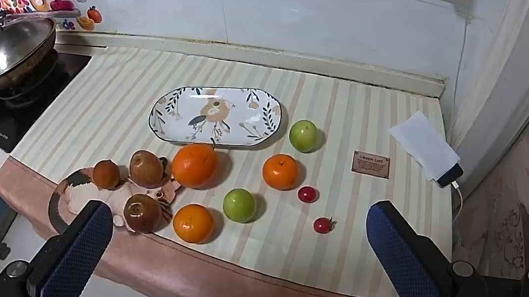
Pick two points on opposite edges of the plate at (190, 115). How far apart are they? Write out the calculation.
True span ~ 28.0 cm
Opposite edges: (150, 113), (280, 119)
Span in pixels = sqrt((280 - 150)**2 + (119 - 113)**2) = 130 px
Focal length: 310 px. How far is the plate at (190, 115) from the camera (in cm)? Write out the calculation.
Distance = focal length * true span / span in pixels = 310 * 28.0 / 130 = 66.8 cm
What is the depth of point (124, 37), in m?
0.872
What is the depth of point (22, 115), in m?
0.730
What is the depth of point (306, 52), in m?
0.713
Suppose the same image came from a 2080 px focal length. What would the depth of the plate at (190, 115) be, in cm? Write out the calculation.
Distance = focal length * true span / span in pixels = 2080 * 28.0 / 130 = 448.0 cm
